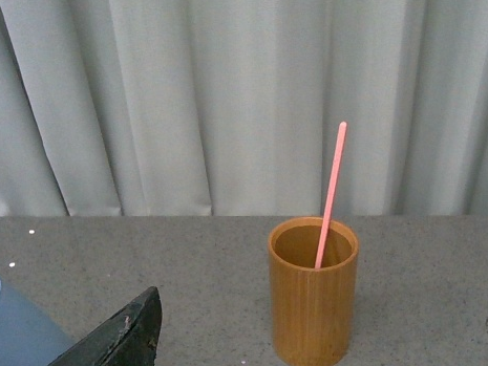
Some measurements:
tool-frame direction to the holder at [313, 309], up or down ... down
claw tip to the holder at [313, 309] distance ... 27.6 cm
